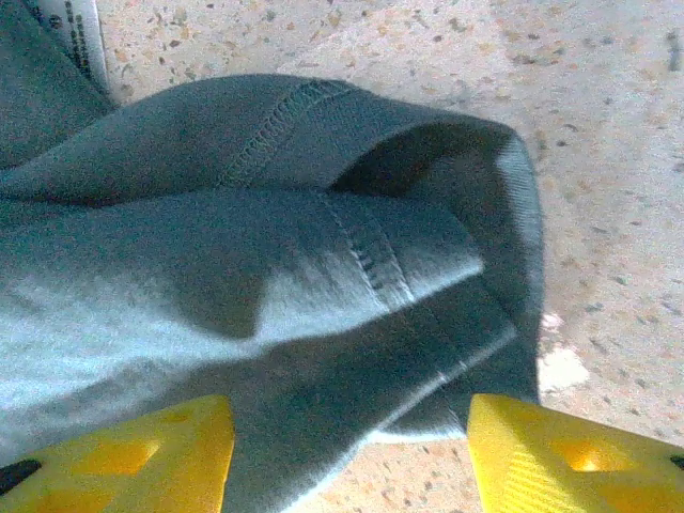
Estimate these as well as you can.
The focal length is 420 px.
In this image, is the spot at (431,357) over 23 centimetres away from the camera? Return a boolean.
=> false
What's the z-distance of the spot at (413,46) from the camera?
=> 9.7 centimetres
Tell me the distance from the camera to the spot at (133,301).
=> 8.5 centimetres
